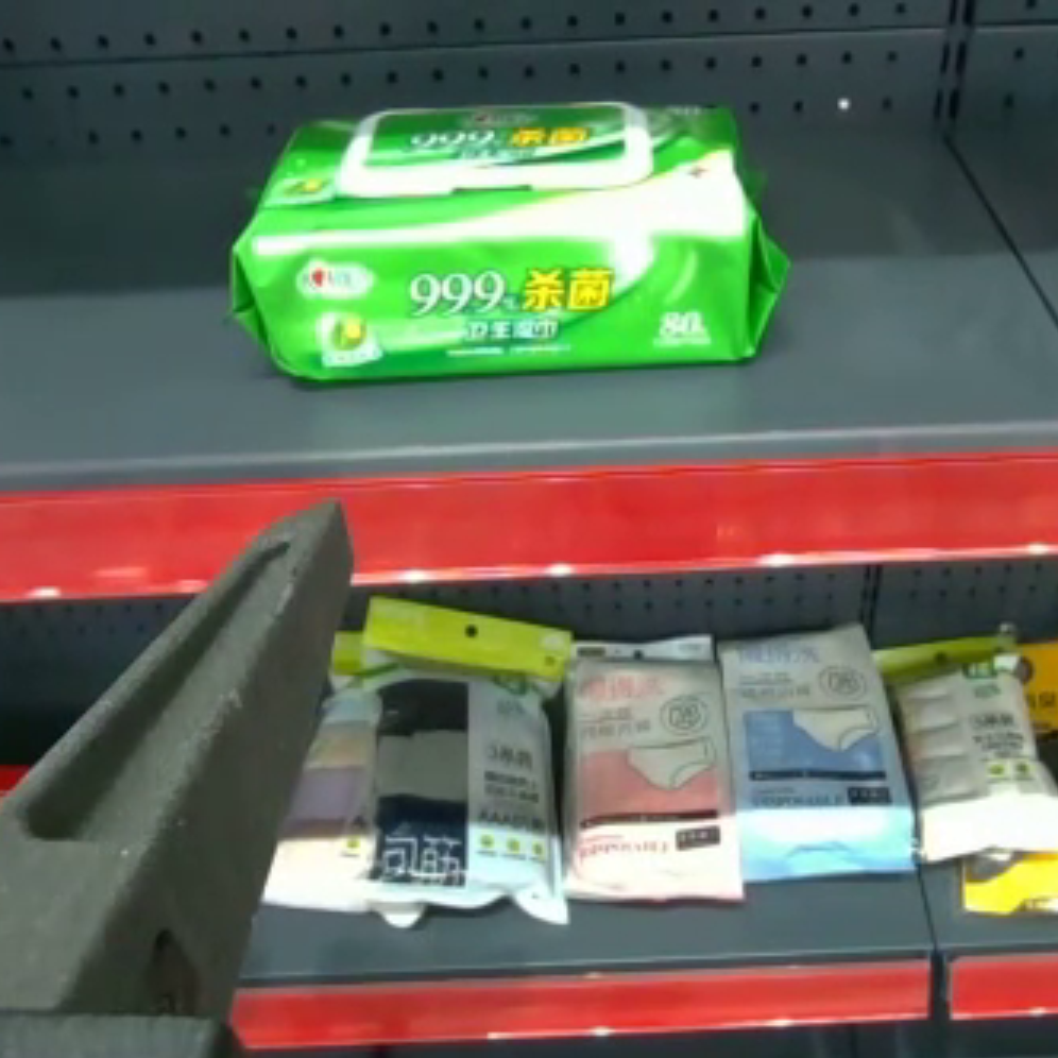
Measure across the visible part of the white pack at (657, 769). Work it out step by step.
Physical size ≈ 11.2 cm
Edges: (568, 769), (728, 769)
Size in pixels = 728 - 568 = 160 px
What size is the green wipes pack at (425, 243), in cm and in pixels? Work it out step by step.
Physical size ≈ 18.6 cm
Edges: (234, 253), (759, 226)
Size in pixels = √((759 - 234)² + (253 - 226)²) = 526 px
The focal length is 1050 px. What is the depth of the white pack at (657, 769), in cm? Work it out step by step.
Depth = focal length × physical size / size in pixels = 1050 × 11.2 / 160 = 73.5 cm
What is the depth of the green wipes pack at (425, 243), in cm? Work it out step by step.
Depth = focal length × physical size / size in pixels = 1050 × 18.6 / 526 = 37.1 cm
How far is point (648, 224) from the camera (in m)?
0.38
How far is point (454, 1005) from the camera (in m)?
0.69
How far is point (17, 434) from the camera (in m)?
0.39
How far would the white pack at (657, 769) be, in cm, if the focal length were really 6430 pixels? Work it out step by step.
Depth = focal length × physical size / size in pixels = 6430 × 11.2 / 160 = 450.1 cm
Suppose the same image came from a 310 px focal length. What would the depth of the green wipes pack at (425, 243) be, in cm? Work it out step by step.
Depth = focal length × physical size / size in pixels = 310 × 18.6 / 526 = 11.0 cm
